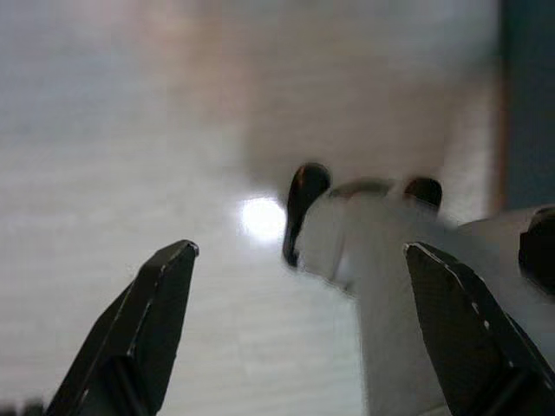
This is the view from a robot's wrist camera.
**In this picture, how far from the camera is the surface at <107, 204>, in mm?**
604 mm

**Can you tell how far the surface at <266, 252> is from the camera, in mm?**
648 mm

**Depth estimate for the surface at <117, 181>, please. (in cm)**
59.6 cm

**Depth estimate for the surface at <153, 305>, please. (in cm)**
7.6 cm

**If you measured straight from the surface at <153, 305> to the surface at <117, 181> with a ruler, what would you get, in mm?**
579 mm

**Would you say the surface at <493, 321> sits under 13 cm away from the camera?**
yes

